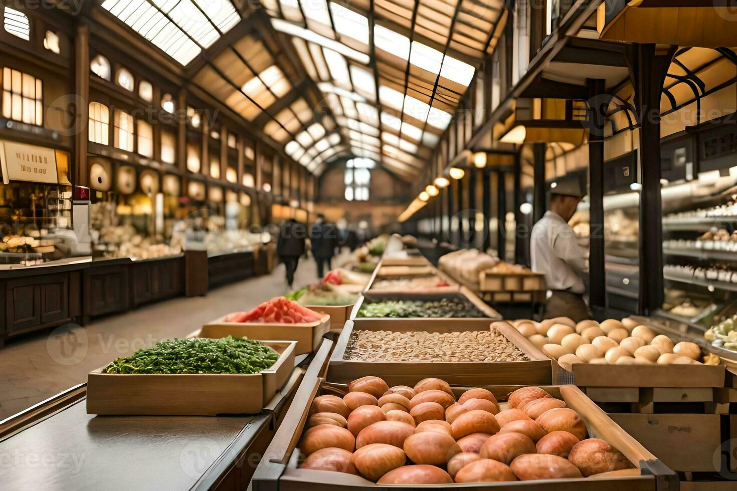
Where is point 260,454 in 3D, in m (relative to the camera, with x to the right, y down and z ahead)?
(-0.41, 0.80, 1.87)

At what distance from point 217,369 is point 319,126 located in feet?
69.5

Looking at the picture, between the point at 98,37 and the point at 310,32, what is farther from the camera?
the point at 310,32

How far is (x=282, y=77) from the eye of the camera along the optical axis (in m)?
15.0

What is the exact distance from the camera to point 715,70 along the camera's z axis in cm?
362

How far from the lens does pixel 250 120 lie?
15.9 meters

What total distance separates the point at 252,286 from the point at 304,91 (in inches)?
317

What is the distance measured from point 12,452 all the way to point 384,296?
9.98 feet

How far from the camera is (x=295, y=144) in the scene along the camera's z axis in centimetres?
2288

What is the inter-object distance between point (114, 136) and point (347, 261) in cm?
447

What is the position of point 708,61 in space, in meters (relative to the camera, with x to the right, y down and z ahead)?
(2.57, -1.39, 3.69)

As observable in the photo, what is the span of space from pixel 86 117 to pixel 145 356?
173 inches

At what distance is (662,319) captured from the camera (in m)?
2.87

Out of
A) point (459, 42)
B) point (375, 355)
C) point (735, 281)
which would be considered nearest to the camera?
point (375, 355)

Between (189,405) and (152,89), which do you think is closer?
(189,405)

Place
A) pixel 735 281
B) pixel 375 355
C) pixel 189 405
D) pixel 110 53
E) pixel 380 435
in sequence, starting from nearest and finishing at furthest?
pixel 380 435 < pixel 189 405 < pixel 375 355 < pixel 735 281 < pixel 110 53

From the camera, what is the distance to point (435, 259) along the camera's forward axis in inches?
523

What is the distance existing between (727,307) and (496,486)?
3.74 metres

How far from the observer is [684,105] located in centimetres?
402

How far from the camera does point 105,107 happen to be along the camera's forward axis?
22.0ft

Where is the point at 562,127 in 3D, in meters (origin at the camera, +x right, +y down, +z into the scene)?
(1.68, -1.02, 4.23)

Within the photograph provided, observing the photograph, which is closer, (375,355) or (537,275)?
(375,355)

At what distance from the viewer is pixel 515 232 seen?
26.4ft
